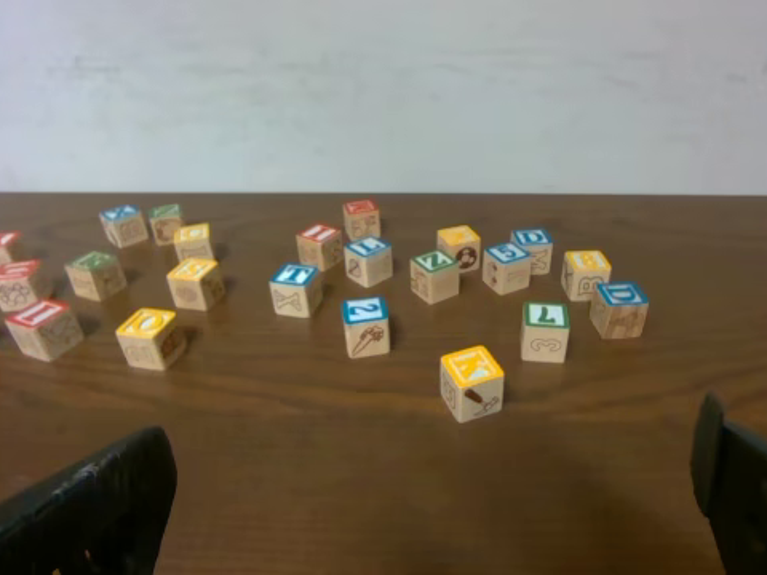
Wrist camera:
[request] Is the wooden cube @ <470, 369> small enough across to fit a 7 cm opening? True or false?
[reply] True.
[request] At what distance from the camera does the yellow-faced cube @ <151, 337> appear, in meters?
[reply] The depth is 0.34 m.
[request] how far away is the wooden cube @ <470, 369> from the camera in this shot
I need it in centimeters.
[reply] 31 cm from the camera.
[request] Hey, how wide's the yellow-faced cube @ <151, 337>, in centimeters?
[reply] I'd put it at 4 cm.
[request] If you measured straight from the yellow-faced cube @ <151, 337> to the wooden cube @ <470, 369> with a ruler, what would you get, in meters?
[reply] Straight line: 0.21 m.
